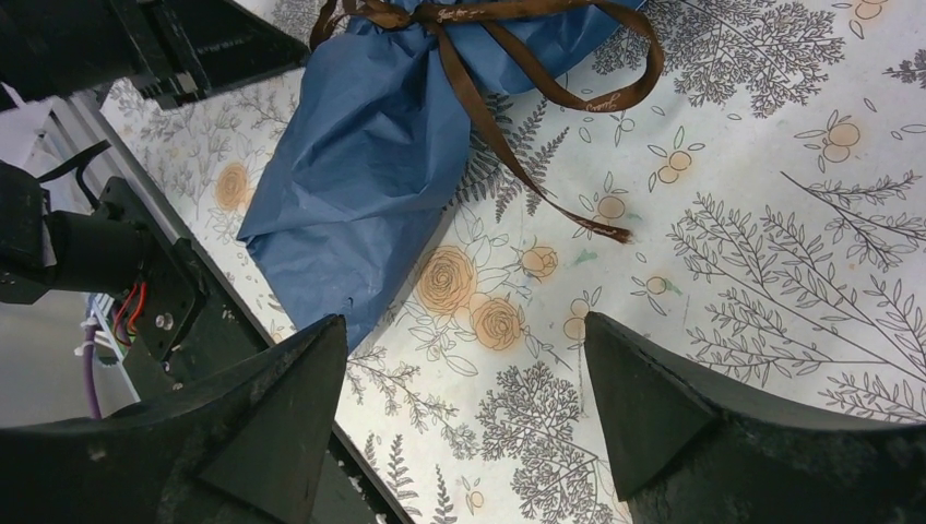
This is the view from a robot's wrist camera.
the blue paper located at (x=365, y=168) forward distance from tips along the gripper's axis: 9.7 cm
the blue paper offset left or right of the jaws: 4.7 cm to the left
